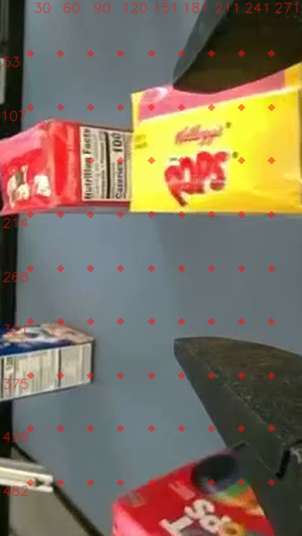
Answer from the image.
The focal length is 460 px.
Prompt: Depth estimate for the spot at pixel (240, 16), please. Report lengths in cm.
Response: About 7.7 centimetres

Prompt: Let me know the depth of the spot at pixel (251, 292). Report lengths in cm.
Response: About 27.6 centimetres

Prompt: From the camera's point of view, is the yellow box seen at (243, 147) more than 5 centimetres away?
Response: Yep

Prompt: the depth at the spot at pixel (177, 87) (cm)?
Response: About 10.5 centimetres

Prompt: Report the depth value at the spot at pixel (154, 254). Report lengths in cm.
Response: About 34.0 centimetres

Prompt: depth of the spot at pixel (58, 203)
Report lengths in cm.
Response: About 21.3 centimetres

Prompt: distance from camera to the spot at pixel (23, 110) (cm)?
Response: About 50.5 centimetres

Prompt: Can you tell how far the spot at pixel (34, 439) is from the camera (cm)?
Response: About 51.2 centimetres

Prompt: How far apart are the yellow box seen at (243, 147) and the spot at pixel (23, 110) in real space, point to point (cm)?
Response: About 44.5 centimetres

